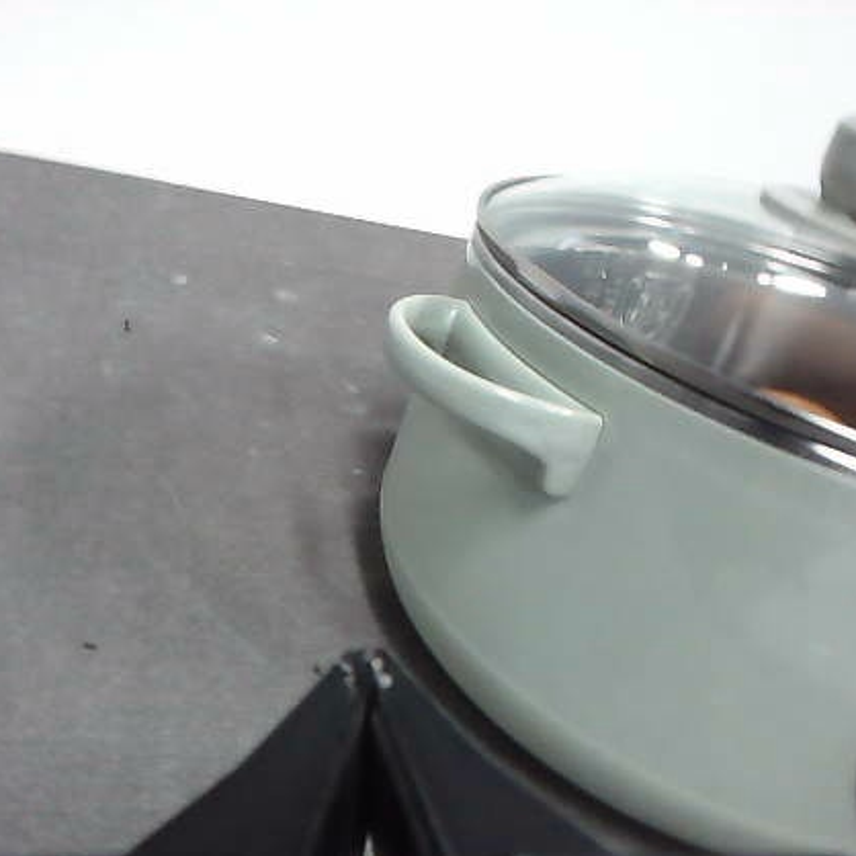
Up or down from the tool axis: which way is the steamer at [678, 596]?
down
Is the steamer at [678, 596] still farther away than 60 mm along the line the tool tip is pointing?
yes
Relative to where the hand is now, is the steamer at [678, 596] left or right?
right
